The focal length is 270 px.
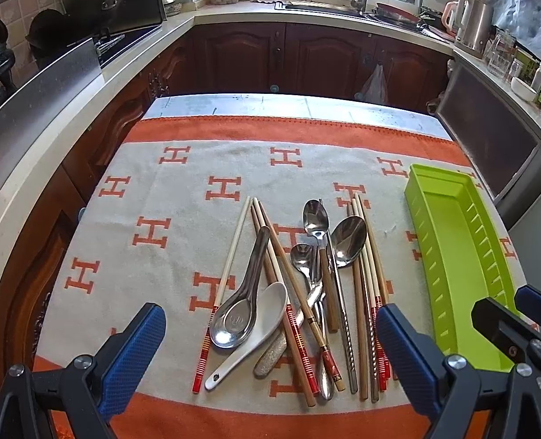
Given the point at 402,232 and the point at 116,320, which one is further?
the point at 402,232

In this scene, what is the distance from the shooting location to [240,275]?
0.945 ft

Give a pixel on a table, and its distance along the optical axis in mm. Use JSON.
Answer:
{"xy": [234, 101], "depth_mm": 522}

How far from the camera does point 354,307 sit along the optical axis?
267 mm

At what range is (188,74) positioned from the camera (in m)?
0.894

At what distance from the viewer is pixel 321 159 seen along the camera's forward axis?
1.333 feet

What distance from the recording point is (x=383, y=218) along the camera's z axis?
34.1 cm

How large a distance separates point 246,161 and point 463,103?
992mm

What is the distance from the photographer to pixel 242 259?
0.984ft

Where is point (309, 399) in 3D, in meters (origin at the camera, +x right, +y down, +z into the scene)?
(0.035, 0.159, 0.200)

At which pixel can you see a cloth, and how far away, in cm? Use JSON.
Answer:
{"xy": [172, 195], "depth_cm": 35.6}

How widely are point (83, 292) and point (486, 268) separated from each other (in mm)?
522

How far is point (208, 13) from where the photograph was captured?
81.0cm

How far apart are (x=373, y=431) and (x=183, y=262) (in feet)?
0.893

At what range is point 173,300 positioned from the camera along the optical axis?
10.46 inches

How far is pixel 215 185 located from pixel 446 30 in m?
1.493

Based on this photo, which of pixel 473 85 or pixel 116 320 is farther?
pixel 473 85

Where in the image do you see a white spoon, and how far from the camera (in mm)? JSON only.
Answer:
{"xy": [254, 336], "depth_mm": 245}

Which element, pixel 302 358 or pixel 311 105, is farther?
pixel 311 105

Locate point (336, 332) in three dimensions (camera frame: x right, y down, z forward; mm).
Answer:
(67, 113, 251)
